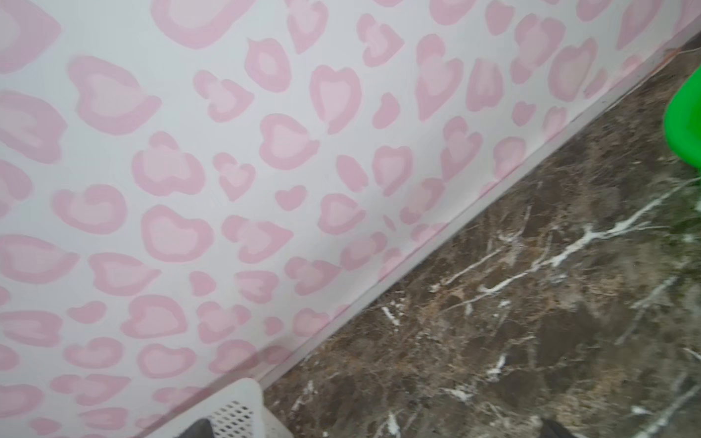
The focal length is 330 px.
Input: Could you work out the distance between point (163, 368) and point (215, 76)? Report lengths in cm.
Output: Estimated: 38.1 cm.
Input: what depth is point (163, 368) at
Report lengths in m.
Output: 0.477 m.
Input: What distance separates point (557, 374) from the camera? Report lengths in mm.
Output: 297 mm, roughly.
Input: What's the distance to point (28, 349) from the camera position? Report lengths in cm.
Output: It's roughly 40.5 cm from the lens.
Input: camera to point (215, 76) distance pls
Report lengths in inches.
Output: Approximately 13.1 in.
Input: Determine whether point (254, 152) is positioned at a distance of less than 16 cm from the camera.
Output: no
